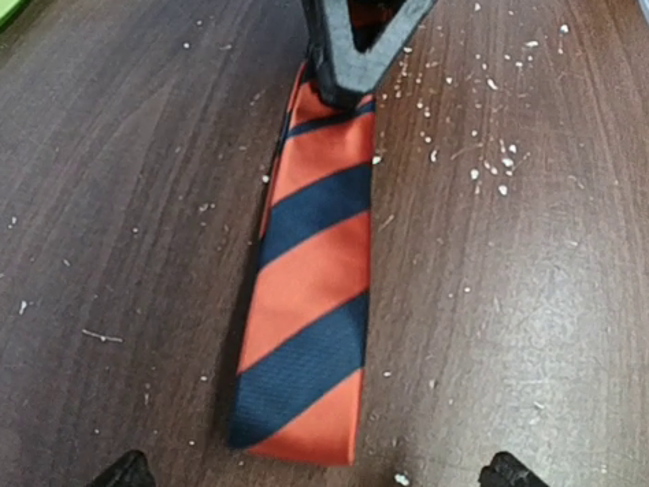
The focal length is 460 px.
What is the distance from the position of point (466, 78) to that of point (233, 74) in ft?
0.375

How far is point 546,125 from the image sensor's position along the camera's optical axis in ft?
0.623

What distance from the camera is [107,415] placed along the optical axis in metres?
0.143

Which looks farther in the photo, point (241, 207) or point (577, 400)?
point (241, 207)

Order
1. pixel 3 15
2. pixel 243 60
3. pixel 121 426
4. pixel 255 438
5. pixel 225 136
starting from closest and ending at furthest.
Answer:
pixel 255 438 < pixel 121 426 < pixel 225 136 < pixel 243 60 < pixel 3 15

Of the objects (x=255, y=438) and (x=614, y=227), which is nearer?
(x=255, y=438)

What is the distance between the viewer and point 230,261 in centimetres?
16.8

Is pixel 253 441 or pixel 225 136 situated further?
pixel 225 136

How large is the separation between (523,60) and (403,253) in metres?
0.131

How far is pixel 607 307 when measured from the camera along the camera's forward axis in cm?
14.9

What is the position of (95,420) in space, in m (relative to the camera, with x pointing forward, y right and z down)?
(0.142, -0.081, 0.063)

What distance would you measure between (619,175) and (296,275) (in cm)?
15.0

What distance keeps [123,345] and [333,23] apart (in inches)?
5.51

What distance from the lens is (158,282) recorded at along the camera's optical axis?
16.6 centimetres

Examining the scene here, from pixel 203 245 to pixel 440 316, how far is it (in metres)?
0.091

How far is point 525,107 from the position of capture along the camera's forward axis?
0.196m

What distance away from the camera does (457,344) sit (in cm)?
14.8

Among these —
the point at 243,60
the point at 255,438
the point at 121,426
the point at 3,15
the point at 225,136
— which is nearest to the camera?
the point at 255,438

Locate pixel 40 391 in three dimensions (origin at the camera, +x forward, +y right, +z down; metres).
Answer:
(0.147, -0.108, 0.057)

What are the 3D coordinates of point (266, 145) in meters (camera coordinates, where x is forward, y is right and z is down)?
(0.193, -0.025, -0.042)

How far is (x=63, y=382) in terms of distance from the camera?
14.9 centimetres

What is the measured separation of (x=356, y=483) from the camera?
0.426 ft

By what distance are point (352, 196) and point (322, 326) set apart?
0.167 feet
